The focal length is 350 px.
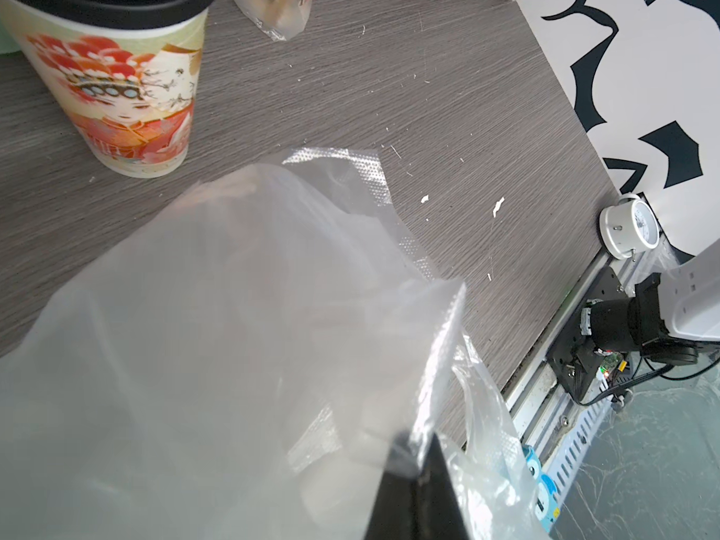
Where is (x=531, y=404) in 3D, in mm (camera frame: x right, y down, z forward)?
(197, 143, 381)

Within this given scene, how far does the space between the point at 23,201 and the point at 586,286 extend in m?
0.575

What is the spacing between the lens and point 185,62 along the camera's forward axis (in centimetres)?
17.0

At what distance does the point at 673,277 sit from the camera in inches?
12.21

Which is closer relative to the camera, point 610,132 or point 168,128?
point 168,128

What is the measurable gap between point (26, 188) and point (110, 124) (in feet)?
0.305

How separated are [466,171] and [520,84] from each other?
0.206 meters

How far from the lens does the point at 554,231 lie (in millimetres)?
460

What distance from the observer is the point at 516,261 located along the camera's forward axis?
41.5cm

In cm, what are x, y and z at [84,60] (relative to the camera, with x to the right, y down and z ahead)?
(-10.4, -7.6, 14.8)

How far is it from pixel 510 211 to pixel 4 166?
45.0 cm

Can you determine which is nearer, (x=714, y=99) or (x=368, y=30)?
(x=368, y=30)

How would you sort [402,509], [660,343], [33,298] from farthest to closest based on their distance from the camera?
[660,343]
[33,298]
[402,509]

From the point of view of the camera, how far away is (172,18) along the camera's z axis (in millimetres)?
141

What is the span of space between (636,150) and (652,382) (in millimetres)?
374

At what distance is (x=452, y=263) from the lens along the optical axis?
37.4 cm

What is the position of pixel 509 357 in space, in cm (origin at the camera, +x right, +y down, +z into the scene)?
(17.2, 9.3, 38.2)

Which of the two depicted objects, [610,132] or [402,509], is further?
[610,132]

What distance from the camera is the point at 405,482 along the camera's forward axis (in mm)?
76

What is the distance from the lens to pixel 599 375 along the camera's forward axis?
0.427 m

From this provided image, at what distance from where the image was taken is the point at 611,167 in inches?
23.82

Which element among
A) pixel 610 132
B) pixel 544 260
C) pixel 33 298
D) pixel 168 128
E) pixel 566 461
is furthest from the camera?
pixel 610 132

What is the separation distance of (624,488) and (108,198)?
61.1 centimetres
